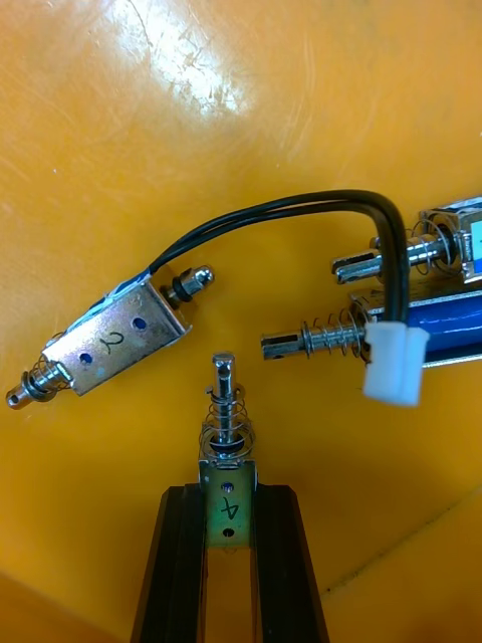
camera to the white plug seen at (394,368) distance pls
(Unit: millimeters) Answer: 42
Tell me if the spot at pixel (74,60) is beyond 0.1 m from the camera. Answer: nope
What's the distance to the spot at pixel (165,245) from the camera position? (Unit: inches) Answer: 3.5
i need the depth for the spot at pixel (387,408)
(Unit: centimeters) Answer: 10.5
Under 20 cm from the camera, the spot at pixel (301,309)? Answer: yep
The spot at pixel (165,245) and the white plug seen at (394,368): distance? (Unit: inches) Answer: 2.4
